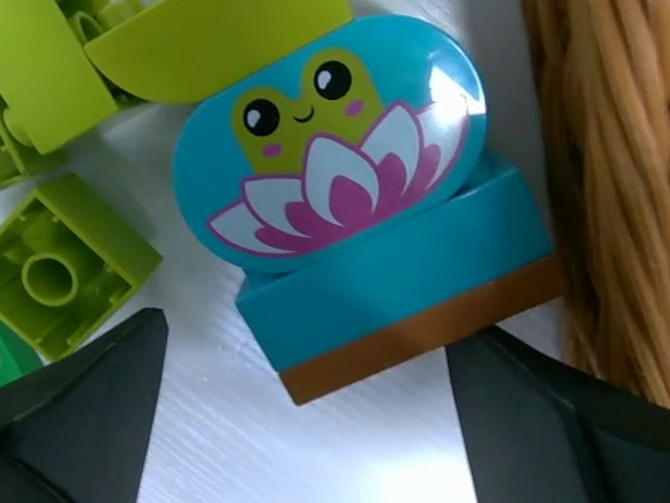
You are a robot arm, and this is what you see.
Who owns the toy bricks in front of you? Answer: I can't tell from the photo who owns them.
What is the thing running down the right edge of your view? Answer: Something woven and brown, like a wicker basket.
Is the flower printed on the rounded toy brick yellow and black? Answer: No, it's white and pink.
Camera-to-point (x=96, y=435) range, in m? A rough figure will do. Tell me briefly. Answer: Approximately 0.10m.
